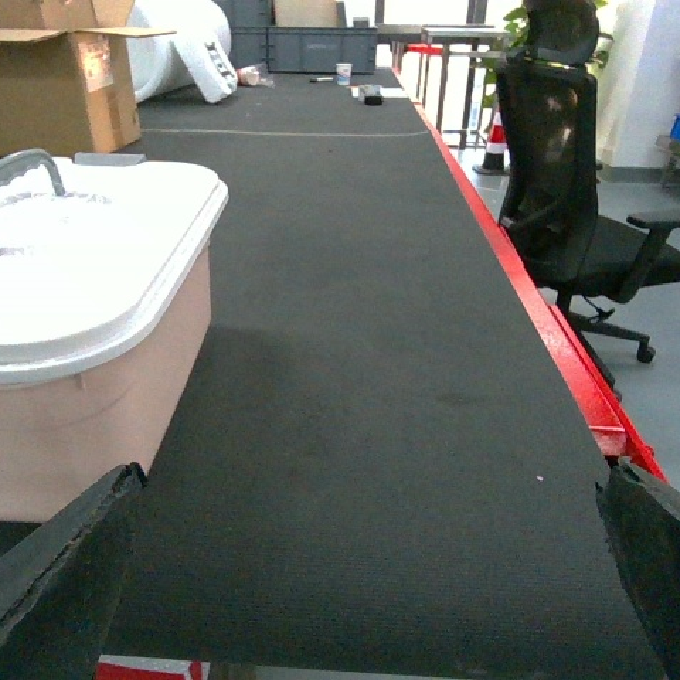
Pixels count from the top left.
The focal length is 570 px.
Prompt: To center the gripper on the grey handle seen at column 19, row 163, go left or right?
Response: left

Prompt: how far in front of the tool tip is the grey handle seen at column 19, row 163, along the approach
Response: 0.314 m

